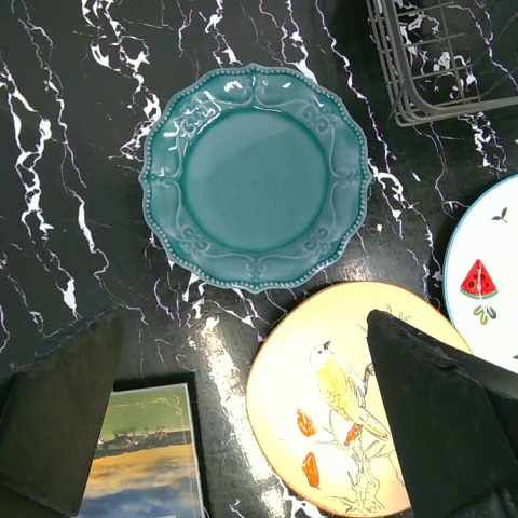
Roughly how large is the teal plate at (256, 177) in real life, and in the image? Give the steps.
Actual size ~ 20.2 cm
Edges: (158, 120), (350, 236)
Size in the image = sqrt((350 - 158)**2 + (236 - 120)**2) = 224 px
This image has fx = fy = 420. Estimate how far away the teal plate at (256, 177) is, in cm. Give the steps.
Depth = focal length * actual size / size in the image = 420 * 20.2 / 224 = 37.9 cm
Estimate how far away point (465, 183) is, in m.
0.394
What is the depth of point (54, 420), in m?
0.096
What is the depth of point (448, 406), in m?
0.089
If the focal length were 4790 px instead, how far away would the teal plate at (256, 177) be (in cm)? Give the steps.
Depth = focal length * actual size / size in the image = 4790 * 20.2 / 224 = 432.0 cm
